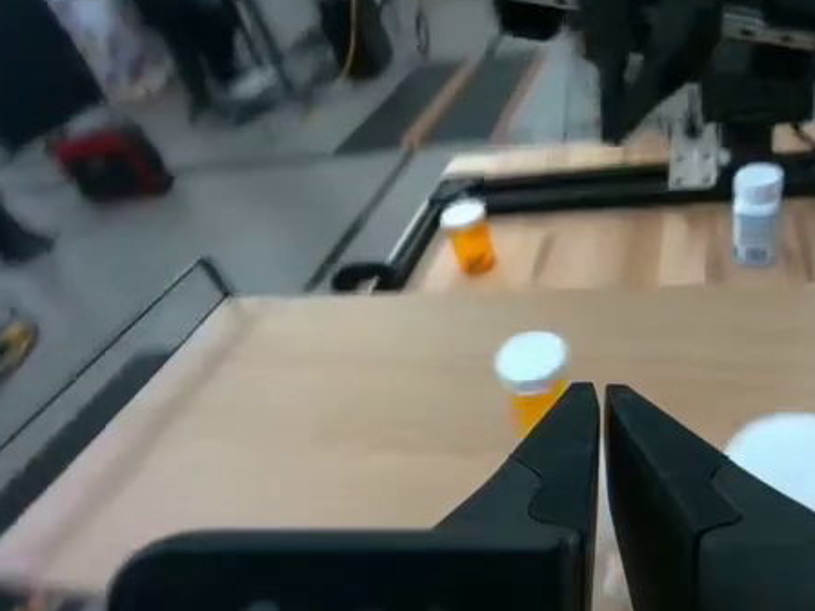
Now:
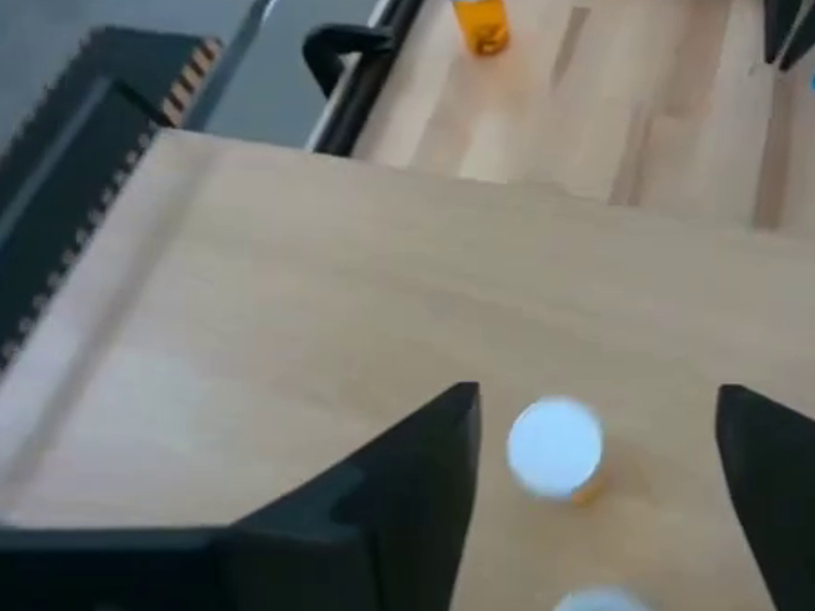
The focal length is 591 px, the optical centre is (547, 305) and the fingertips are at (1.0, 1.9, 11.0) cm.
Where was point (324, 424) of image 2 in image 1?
[368, 463]
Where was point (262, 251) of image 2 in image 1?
[299, 362]
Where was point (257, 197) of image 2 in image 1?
[297, 330]
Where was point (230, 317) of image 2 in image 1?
[269, 406]
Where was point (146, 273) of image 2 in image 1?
[196, 390]
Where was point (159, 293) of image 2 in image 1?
[206, 401]
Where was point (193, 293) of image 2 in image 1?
[237, 396]
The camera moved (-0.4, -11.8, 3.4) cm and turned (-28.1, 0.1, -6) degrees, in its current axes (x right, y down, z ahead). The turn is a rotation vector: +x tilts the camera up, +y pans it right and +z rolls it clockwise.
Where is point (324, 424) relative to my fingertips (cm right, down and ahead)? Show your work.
Same point in image 1: (368, 463)
Lens distortion: small
Without the rotation = (368, 463) rotated by (28.1, -0.1, 6) degrees = (367, 148)
Parallax in y = 148 - 424 = -276 px
Pixels from centre = 148 - 305 = -157 px
Depth = (focal length * move down - pixels from centre * move ahead) / parallax = (591 * (-11.8) - (-157) * 3.4) / (-276) = (-6973.8 - (-533.8)) / (-276) = -6440 / (-276) = 23.3 cm
Right of the camera = (x - centre x) * depth / focal length = (324 - 547) * 23.3 / 591 = -8.8 cm
Down from the camera = (y - centre y) * depth / focal length = (424 - 305) * 23.3 / 591 = 4.7 cm
From the fingertips = (right, down, depth) - fingertips = (-8.8, 4.7, 23.3) - (1.0, 1.9, 11.0) = (-9.8, 2.8, 12.3) cm
Between the fingers? no
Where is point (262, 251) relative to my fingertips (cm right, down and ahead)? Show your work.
Same point in image 1: (299, 362)
Lens distortion: small
Without the rotation = (299, 362) rotated by (28.1, -0.1, 6) degrees = (287, 29)
Parallax in y = 29 - 251 = -222 px
Pixels from centre = 29 - 305 = -276 px
Depth = (focal length * move down - pixels from centre * move ahead) / parallax = (591 * (-11.8) - (-276) * 3.4) / (-222) = (-6973.8 - (-938.4)) / (-222) = -6035.4 / (-222) = 27.2 cm
Right of the camera = (x - centre x) * depth / focal length = (262 - 547) * 27.2 / 591 = -13.1 cm
Down from the camera = (y - centre y) * depth / focal length = (251 - 305) * 27.2 / 591 = -2.5 cm
From the fingertips = (right, down, depth) - fingertips = (-13.1, -2.5, 27.2) - (1.0, 1.9, 11.0) = (-14.1, -4.4, 16.2) cm
Between the fingers? no
